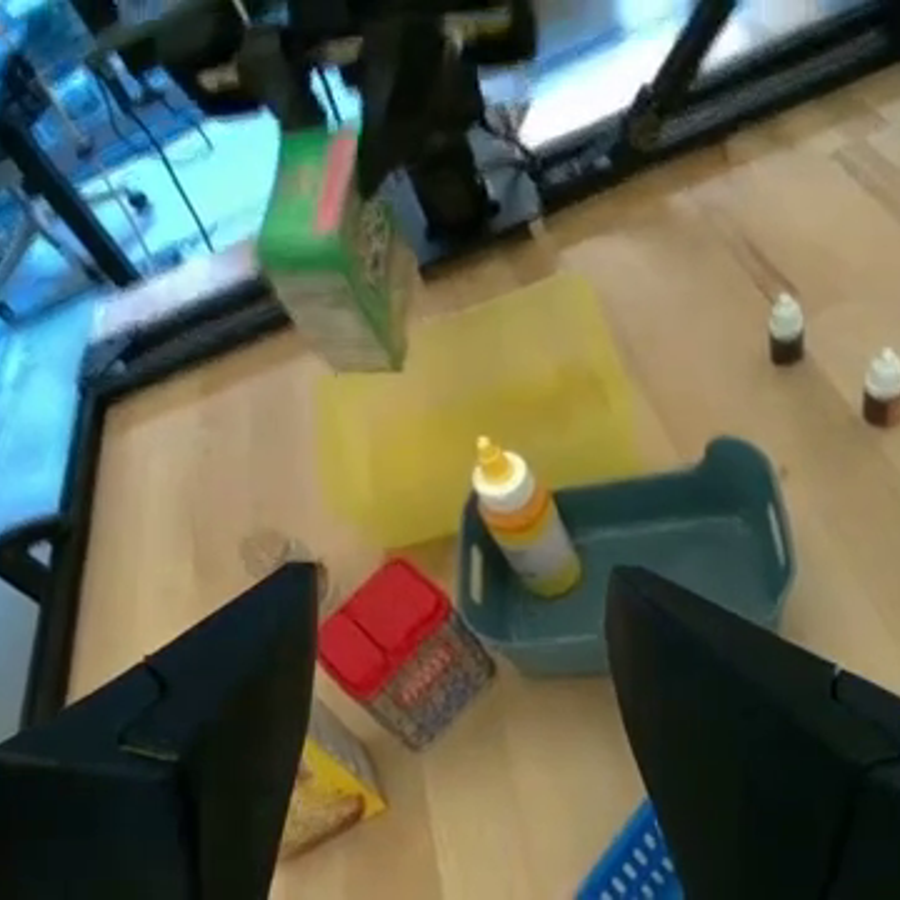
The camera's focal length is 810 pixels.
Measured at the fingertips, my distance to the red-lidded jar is 27.6 centimetres.
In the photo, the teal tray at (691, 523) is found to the right of the gripper.
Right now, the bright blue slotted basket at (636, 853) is 26.3 centimetres from the gripper tips.
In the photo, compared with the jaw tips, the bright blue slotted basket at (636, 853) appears lower.
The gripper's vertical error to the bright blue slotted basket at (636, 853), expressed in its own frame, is 19.9 centimetres down.
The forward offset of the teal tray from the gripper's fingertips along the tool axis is 30.5 centimetres.
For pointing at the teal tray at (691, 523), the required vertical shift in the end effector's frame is down.
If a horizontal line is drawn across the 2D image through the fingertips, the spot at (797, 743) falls below it.
